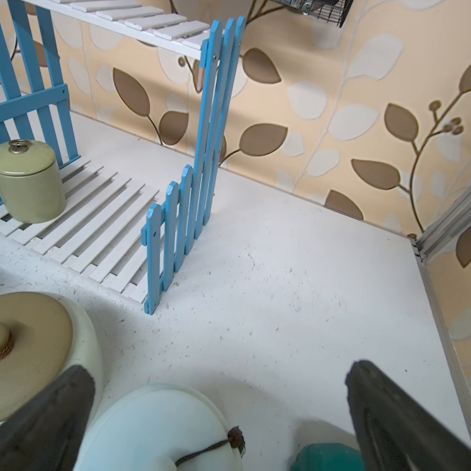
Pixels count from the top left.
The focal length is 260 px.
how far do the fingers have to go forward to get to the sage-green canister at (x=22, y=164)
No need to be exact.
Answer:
28 centimeters.
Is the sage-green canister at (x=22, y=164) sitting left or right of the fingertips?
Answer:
Left for the sage-green canister at (x=22, y=164).
